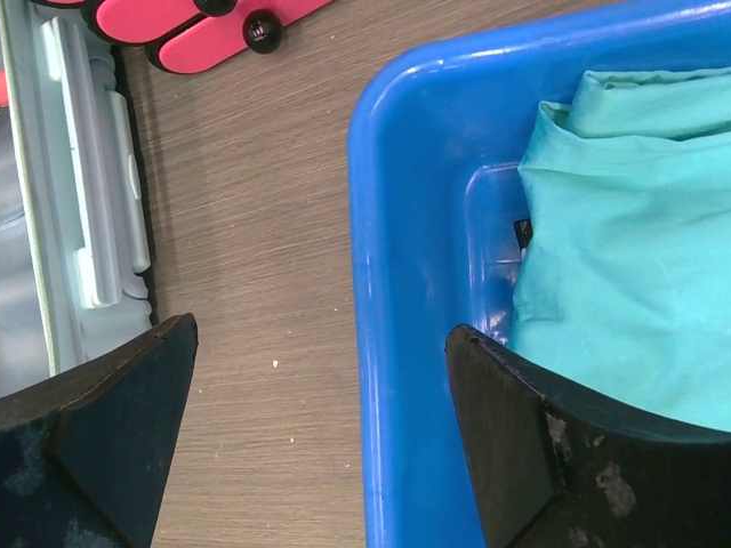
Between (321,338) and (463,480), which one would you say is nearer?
(463,480)

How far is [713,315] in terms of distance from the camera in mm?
239

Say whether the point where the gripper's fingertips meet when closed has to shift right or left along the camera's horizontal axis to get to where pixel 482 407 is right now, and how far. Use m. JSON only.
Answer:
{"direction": "right", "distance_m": 0.041}

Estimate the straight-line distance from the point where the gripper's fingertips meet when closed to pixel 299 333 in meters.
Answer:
0.25

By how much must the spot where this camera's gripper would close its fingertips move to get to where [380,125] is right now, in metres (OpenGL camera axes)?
(0.021, 0.089, -0.089)

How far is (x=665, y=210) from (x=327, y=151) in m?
0.23

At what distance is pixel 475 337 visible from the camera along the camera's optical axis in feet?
0.41

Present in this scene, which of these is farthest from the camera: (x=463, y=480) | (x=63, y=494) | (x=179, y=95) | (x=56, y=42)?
(x=179, y=95)

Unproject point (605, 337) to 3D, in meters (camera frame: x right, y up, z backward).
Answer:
(0.118, -0.031, -0.251)

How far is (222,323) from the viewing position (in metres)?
0.41

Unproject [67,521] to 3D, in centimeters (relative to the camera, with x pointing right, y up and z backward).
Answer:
(-4.7, -3.9, -7.4)

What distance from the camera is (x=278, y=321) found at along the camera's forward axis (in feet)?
1.30

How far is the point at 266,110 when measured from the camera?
0.40 metres

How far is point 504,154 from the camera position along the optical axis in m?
0.32

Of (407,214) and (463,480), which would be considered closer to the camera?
(407,214)

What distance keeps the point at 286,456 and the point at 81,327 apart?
7.33 inches

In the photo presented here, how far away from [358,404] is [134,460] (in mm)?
283

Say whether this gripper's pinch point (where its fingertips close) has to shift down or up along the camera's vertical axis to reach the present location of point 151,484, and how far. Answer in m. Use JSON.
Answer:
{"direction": "down", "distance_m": 0.032}

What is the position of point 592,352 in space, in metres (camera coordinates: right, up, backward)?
(0.112, -0.039, -0.253)

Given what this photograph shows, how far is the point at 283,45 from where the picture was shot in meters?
0.39

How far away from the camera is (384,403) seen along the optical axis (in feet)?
0.78

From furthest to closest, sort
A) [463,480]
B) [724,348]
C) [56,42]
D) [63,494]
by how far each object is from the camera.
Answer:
[56,42] > [463,480] > [724,348] > [63,494]

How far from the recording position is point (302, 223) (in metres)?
0.39

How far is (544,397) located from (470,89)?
0.19m

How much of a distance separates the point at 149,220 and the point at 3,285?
192 mm

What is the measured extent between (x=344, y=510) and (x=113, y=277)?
250 mm
